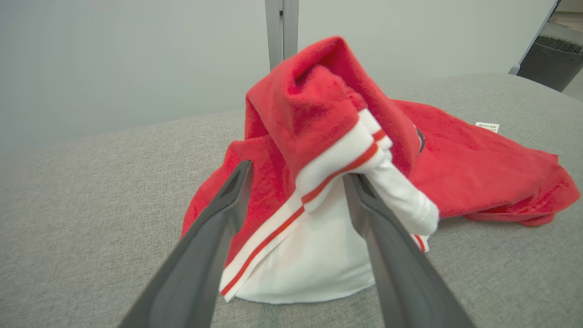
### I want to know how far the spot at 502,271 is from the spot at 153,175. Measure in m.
Around 0.31 m, point to point.

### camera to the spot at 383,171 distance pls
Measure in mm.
96 mm from the camera.

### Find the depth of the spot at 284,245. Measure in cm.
Close to 14 cm.

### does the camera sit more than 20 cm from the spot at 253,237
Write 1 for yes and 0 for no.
0

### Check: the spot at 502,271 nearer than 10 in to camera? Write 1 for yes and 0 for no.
1

